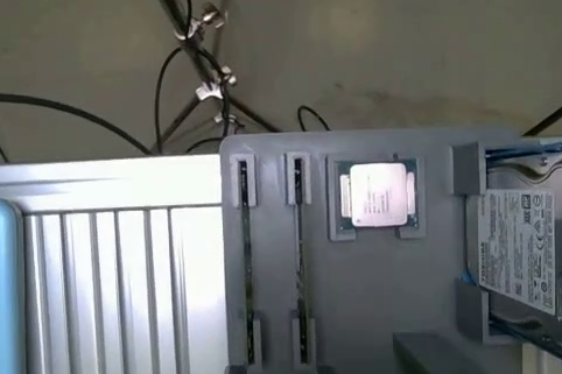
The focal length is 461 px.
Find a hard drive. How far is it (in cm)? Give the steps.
Pixel: (541, 260)
Edge pixels: (541, 154), (541, 346)
Size in the image = 346 - 154 = 192 px
Actual size ≈ 10.1 cm
Depth = focal length * actual size / size in the image = 461 * 10.1 / 192 = 24.3 cm
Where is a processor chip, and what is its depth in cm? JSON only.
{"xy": [378, 198], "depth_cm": 30.6}
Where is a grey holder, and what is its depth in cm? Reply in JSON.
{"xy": [360, 306], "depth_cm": 32.1}
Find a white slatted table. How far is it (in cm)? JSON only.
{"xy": [127, 295], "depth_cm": 33.2}
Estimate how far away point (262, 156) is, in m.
0.320
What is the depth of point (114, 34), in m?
1.155
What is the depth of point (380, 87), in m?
1.155
